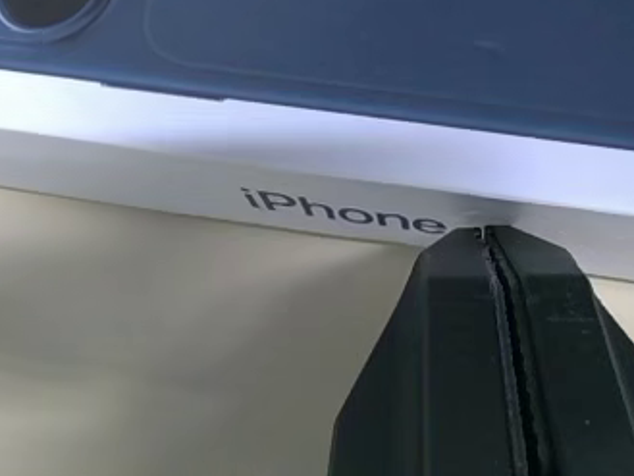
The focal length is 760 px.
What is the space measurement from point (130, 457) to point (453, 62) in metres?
0.068

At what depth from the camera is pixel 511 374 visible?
0.066m

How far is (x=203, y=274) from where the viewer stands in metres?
0.113

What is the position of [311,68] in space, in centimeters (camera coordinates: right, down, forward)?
(-0.1, -2.1, 9.4)

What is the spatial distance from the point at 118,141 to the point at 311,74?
0.024m

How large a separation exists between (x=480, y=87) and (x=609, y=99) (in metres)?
0.016

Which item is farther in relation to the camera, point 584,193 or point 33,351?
point 33,351

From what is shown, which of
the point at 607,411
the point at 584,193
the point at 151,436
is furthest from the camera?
the point at 151,436

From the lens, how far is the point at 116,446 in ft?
0.357

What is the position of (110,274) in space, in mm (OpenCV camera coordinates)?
(-30, 5, 116)

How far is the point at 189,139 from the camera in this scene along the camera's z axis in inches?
3.62

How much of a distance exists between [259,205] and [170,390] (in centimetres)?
2.9

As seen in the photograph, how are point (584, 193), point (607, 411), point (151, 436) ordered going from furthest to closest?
point (151, 436), point (584, 193), point (607, 411)

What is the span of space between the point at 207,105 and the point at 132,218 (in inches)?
1.18

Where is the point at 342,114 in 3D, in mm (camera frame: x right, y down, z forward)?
(3, -15, 91)

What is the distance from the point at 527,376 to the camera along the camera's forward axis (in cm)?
6.5

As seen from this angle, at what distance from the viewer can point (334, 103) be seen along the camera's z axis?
0.303 ft

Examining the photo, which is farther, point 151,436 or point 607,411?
point 151,436

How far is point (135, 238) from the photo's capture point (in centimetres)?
11.6

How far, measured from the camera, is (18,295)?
0.388ft

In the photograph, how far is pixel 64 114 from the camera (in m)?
0.097

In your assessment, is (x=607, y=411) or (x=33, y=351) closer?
(x=607, y=411)

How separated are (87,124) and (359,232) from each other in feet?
0.120
